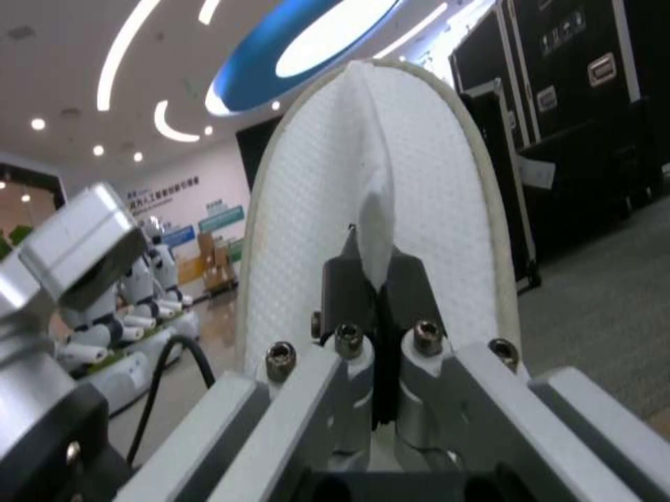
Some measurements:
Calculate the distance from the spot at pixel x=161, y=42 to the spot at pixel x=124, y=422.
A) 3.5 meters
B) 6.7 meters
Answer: A
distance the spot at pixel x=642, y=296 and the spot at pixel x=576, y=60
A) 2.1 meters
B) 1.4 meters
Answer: B
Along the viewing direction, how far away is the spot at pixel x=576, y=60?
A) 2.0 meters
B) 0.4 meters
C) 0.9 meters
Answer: A
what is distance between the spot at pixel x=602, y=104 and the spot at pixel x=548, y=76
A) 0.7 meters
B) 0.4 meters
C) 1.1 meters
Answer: B
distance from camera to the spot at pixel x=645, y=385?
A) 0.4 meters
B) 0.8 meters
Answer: B
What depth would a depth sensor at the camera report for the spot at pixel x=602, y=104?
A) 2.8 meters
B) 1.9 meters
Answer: B
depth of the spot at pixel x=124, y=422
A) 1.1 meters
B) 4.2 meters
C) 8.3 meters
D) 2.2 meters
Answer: D
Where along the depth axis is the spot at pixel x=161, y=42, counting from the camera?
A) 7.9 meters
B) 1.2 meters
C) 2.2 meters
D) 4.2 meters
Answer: D
